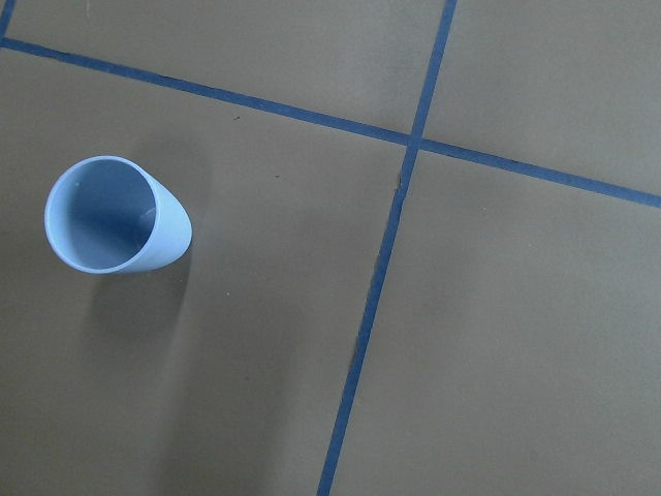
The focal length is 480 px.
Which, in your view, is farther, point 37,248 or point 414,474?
point 37,248

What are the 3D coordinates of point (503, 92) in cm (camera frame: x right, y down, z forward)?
(15.2, -13.6, 42.2)

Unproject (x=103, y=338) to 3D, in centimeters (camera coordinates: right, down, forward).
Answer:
(-19.7, 7.9, 41.2)

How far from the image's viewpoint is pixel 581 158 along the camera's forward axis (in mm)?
413

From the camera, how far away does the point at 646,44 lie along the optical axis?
421 millimetres

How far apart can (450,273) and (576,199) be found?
126 mm

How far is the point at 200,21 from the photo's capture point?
1.439ft

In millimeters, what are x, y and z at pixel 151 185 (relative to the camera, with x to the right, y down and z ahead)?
(-120, -41, 318)

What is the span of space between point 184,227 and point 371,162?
168mm

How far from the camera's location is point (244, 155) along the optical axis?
16.70 inches

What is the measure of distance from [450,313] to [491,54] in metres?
0.233

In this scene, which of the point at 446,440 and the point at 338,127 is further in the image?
the point at 338,127

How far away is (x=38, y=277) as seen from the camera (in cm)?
41.9

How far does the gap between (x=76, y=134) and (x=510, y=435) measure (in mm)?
458

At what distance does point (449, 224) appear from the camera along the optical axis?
1.350 ft

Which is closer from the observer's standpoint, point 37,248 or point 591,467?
point 591,467

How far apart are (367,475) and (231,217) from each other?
24.5 cm

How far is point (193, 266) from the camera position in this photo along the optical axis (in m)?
0.416

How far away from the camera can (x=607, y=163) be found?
41.2 centimetres

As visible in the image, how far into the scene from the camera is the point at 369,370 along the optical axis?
401mm

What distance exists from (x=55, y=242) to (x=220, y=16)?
0.834 feet
